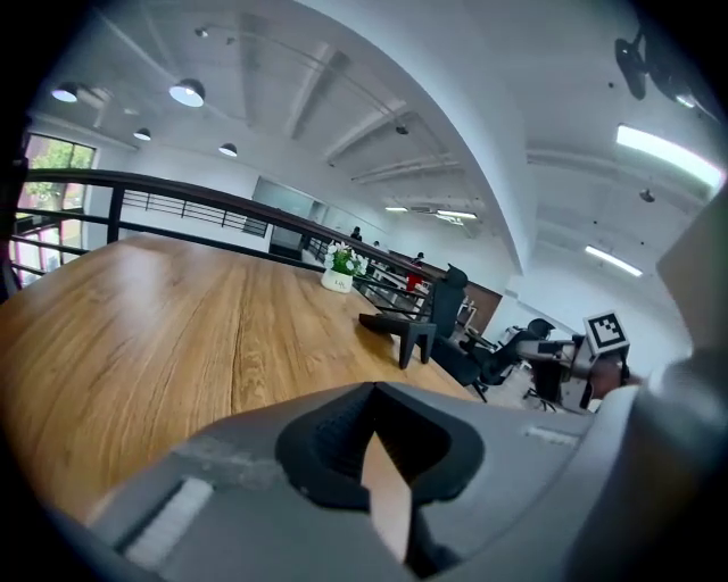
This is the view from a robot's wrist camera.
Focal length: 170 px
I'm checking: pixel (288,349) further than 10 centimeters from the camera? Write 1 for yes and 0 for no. 1
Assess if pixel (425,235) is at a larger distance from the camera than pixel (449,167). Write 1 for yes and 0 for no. 1
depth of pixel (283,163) Roughly 449 centimeters from the viewpoint.
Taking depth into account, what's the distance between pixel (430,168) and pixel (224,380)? Straight line: 471 centimeters.
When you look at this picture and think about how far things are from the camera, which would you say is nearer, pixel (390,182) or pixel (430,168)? That would be pixel (430,168).
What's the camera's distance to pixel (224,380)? 17 centimeters or so.
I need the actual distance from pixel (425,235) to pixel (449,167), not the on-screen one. Roughly 278 centimeters.
